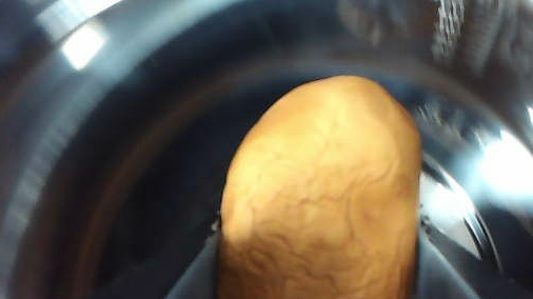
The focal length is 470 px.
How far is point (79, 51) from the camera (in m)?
0.16
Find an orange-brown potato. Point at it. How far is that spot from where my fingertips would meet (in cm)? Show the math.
Where the fingertips would meet: at (321, 224), depth ≈ 13.4 cm
Orange-brown potato: at (319, 219), depth ≈ 9.6 cm
Forward = object depth - fingertip depth = 9.6 - 13.4 = -3.8 cm
Right of the fingertips ≈ 0.0 cm
Down from the fingertips ≈ -0.8 cm
Total distance = sqrt(forward^2 + right^2 + down^2) = sqrt((-3.8)^2 + 0.0^2 + (-0.8)^2) = 3.9 cm
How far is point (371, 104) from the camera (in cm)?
11.0
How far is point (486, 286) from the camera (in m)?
0.09
